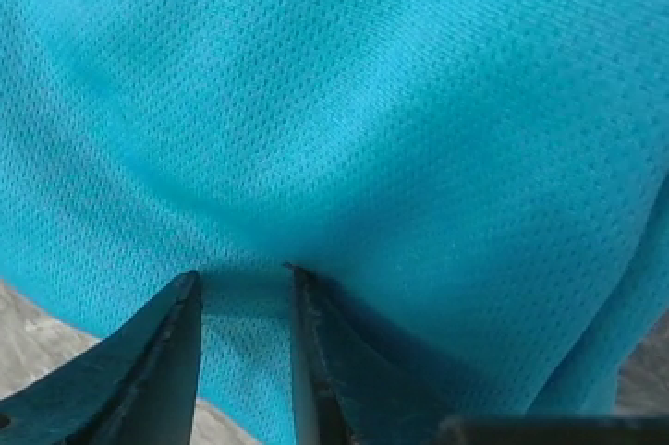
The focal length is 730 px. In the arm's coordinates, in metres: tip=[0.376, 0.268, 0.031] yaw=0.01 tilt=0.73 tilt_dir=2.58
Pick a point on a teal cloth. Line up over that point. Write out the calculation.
Teal cloth: at (466, 39)
Spot straight below the gripper: (243, 291)
Error right in the picture ≈ 0.041 m
Error up in the picture ≈ 0.060 m
Picture right, in the arm's axes = (cos(yaw), sin(yaw)) = (cos(0.01), sin(0.01)) = (1.000, 0.010)
Picture up, in the arm's axes = (-sin(yaw), cos(yaw)) = (-0.010, 1.000)
Move = error right · picture right + error up · picture up = 0.041 · (1.000, 0.010) + 0.060 · (-0.010, 1.000) = (0.040, 0.060) m
New position = tip + move = (0.376, 0.268) + (0.040, 0.060) = (0.416, 0.328) m
Length of the move = √(0.040² + 0.060²) = 0.072 m
Lined up already (within 0.02 m)? 0.072 ≥ 0.02, so no
